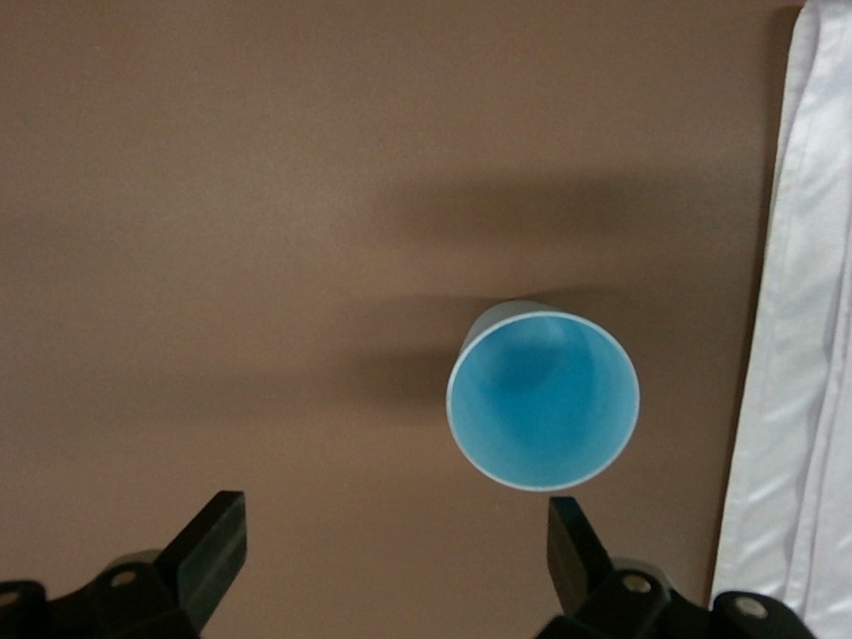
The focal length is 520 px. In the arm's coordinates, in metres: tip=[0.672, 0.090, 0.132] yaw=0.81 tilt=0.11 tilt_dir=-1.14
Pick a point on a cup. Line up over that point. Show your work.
Cup: pixel (542, 398)
Spot straight below the gripper: (421, 391)
Gap right in the image ≈ 0.066 m
Gap up in the image ≈ -0.001 m
Image right, in the arm's axes = (cos(yaw), sin(yaw)) = (cos(0.81), sin(0.81)) = (0.689, 0.724)
Image up, in the arm's axes = (-sin(yaw), cos(yaw)) = (-0.724, 0.689)
Move = gap right × image right + gap up × image up = 0.066 × (0.689, 0.724) + (-0.001) × (-0.724, 0.689) = (0.046, 0.047) m
Target = tip + move = (0.672, 0.090) + (0.046, 0.047) = (0.718, 0.137) m
Distance to move = √(0.046² + 0.047²) = 0.066 m
Already lined up (within 0.02 m)? 0.066 ≥ 0.02, so no
